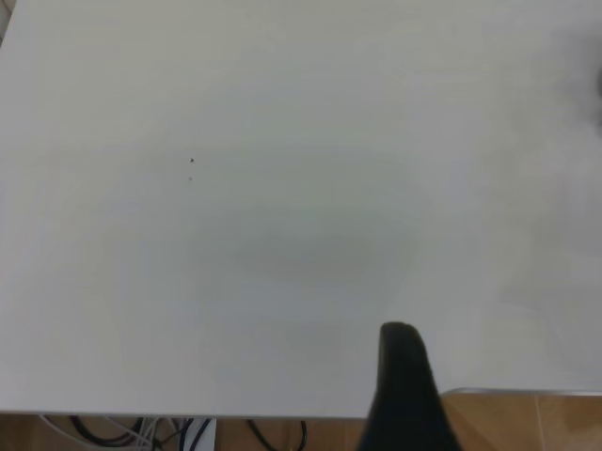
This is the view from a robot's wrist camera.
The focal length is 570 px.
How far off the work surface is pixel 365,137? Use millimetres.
It's 0 millimeters up.
